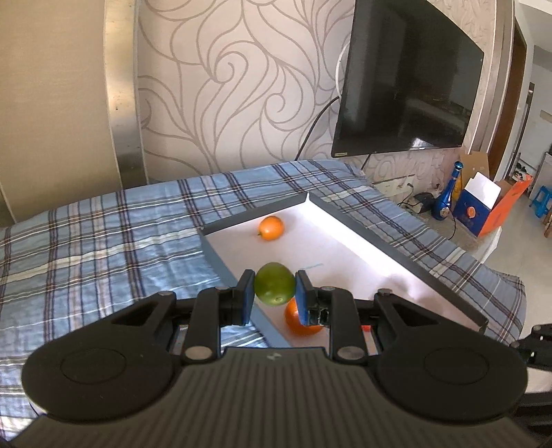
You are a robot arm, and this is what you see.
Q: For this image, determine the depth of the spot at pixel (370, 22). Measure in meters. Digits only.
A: 0.451
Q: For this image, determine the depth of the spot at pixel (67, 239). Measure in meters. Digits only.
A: 0.286
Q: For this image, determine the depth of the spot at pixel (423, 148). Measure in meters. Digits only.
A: 0.854
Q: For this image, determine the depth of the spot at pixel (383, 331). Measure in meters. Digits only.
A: 0.075
